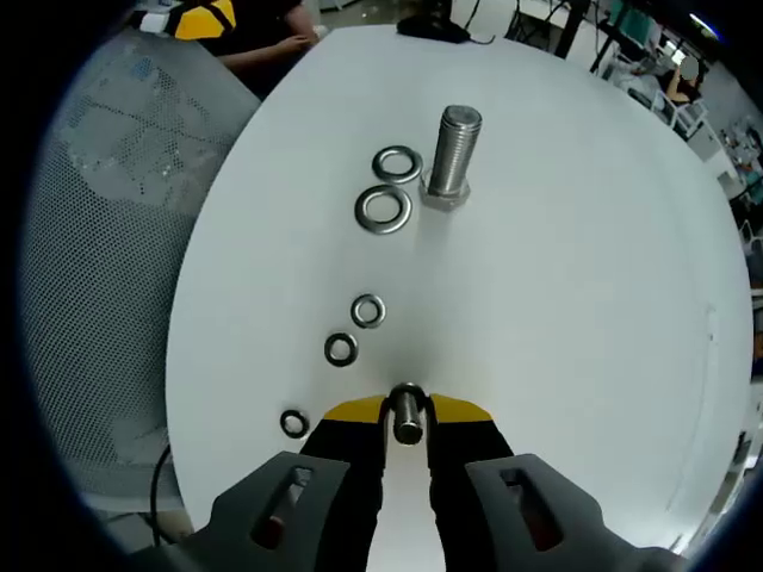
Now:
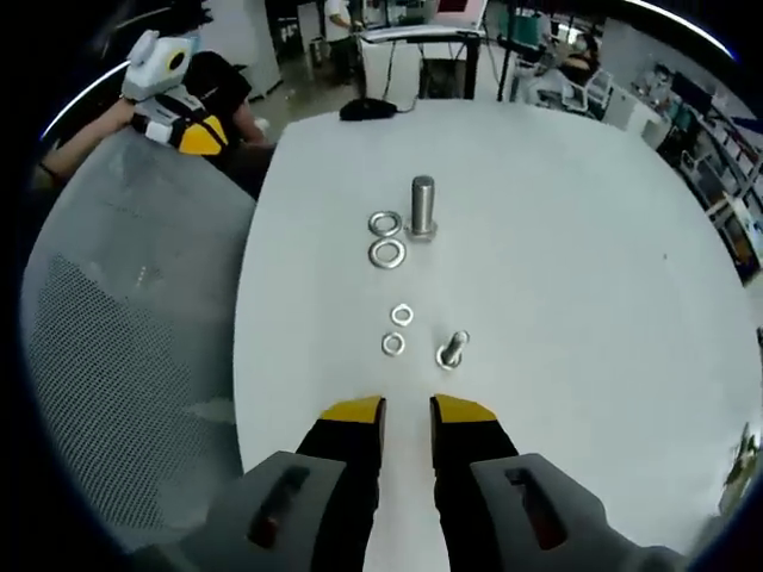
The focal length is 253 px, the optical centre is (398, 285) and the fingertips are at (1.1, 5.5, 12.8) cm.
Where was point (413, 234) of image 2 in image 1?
[428, 191]
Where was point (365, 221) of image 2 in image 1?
[372, 154]
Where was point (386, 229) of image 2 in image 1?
[396, 173]
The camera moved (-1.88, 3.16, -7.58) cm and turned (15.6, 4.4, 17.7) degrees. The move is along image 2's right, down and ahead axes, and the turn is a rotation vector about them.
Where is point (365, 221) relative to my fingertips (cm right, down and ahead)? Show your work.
In image 1: (372, 154)
Lens distortion: too large to triangulate
Depth ≈ 26.7 cm
Right of the camera ≈ -3.6 cm
Down from the camera ≈ -7.0 cm
Offset = (right, down, depth) - fingertips = (-3.6, -7.0, 26.7) - (1.1, 5.5, 12.8) = (-4.7, -12.5, 13.9) cm
Would closing now pinch that exact spot? no
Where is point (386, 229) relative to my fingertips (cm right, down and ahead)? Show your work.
In image 1: (396, 173)
Lens distortion: small
With the camera's turn undone = (396, 173) rotated by (-15.6, -4.4, -17.7) degrees = (356, 255)
Parallax in x = 356 - 386 = -30 px
Pixels from centre = 356 - 398 = -42 px
Depth = (focal length * move right - pixels from centre * move ahead) / parallax = (253 * (-1.88) - (-42) * (-7.58)) / (-30) = (-475.64 - 318.36) / (-30) = -794 / (-30) = 26.5 cm
Right of the camera = (x - centre x) * depth / focal length = (386 - 398) * 26.5 / 253 = -1.3 cm
Down from the camera = (y - centre y) * depth / focal length = (229 - 285) * 26.5 / 253 = -5.9 cm
Offset = (right, down, depth) - fingertips = (-1.3, -5.9, 26.5) - (1.1, 5.5, 12.8) = (-2.4, -11.4, 13.7) cm
Would closing now pinch that exact spot? no
